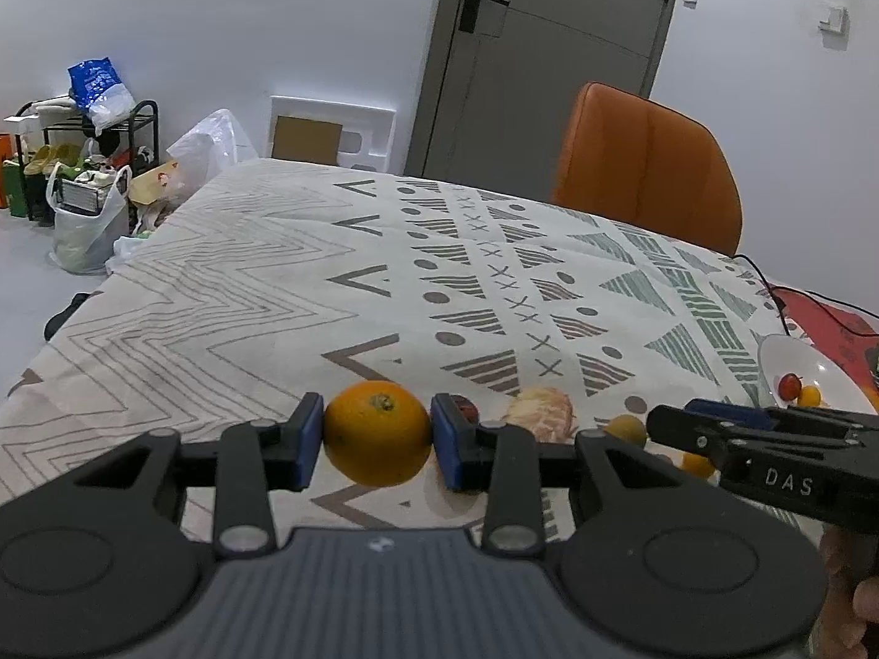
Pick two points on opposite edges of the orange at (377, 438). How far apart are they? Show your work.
True span ≈ 3.2 cm
Edge pixels: (377, 381), (377, 486)
Span in pixels = 486 − 381 = 105 px
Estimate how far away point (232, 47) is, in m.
1.430
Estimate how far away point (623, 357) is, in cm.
29.5
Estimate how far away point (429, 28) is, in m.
1.399
